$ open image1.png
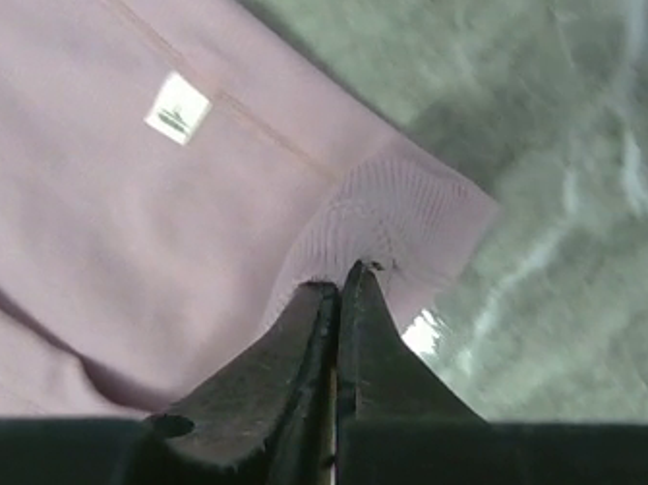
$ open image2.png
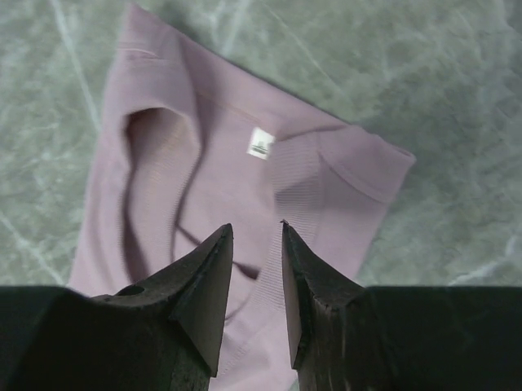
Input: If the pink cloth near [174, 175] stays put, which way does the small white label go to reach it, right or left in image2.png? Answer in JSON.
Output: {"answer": "left"}
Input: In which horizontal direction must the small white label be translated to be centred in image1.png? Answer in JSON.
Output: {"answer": "right"}
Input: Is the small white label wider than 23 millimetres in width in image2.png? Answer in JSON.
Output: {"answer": false}
